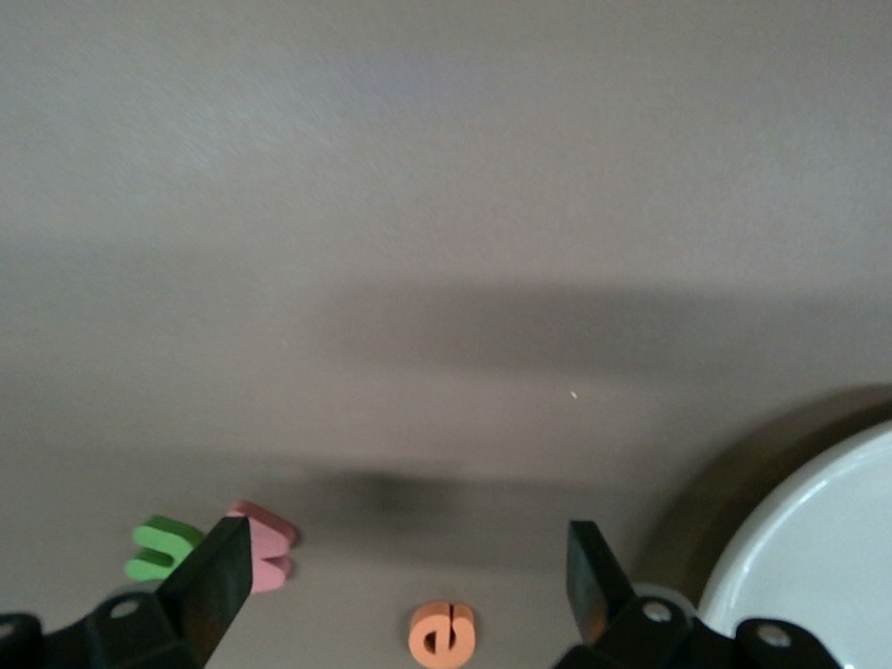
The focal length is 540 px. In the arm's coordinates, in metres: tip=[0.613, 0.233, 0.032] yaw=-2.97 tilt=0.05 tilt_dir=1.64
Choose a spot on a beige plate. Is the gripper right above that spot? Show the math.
Beige plate: pixel (824, 556)
Going straight down, the gripper lands at: (419, 481)
Offset right in the picture ≈ 0.150 m
Offset up in the picture ≈ -0.030 m
Picture right, in the arm's axes = (cos(yaw), sin(yaw)) = (cos(-2.97), sin(-2.97)) = (-0.985, -0.171)
Picture up, in the arm's axes = (-sin(yaw), cos(yaw)) = (0.171, -0.985)
Move = offset right × picture right + offset up × picture up = 0.150 × (-0.985, -0.171) + (-0.030) × (0.171, -0.985) = (-0.153, 0.004) m
New position = tip + move = (0.613, 0.233) + (-0.153, 0.004) = (0.460, 0.237) m
Distance to move = √((-0.153)² + 0.004²) = 0.153 m
Lined up (within 0.02 m)? 0.153 ≥ 0.02, so no
